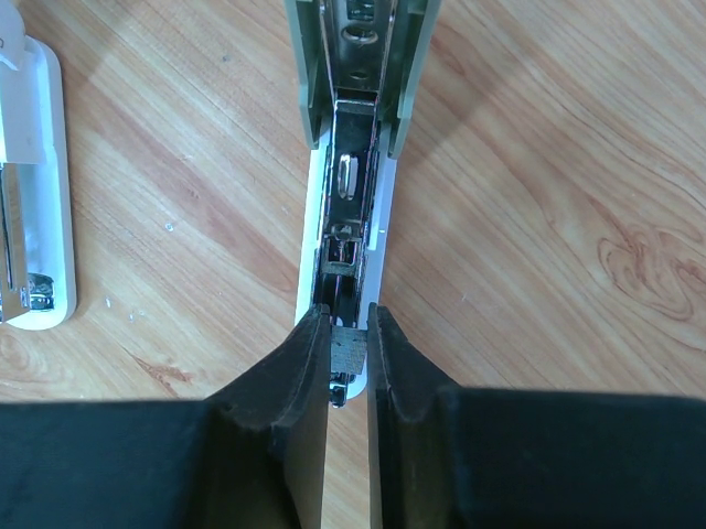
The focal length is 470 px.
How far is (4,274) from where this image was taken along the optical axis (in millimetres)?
155

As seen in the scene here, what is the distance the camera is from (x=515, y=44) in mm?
163

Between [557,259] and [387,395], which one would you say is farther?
[557,259]

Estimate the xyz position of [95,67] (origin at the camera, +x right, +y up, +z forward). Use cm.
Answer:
(-9.3, 7.1, 16.7)

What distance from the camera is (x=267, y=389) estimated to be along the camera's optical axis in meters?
0.082

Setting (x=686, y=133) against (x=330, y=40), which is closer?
(x=330, y=40)

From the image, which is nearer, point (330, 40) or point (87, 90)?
point (330, 40)

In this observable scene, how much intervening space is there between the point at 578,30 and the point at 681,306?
0.108 meters

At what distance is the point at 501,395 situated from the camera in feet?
0.113

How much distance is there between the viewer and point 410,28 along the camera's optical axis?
0.100 m

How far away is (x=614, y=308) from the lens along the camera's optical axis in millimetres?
180

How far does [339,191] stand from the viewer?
13.9 cm

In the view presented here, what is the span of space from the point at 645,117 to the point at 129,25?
0.185 meters

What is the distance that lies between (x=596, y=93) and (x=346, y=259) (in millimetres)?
106

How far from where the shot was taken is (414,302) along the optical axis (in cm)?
18.1

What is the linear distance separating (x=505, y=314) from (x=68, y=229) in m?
0.168

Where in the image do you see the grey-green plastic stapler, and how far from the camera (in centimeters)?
(360, 66), 11.2 centimeters

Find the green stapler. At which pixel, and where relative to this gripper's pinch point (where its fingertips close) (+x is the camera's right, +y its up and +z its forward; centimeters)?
(355, 187), offset (0.9, 4.0, -1.0)

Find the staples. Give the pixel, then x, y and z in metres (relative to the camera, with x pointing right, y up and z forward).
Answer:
(348,354), at (-0.002, -0.029, 0.155)

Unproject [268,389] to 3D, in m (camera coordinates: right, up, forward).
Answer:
(-0.015, -0.022, 0.082)
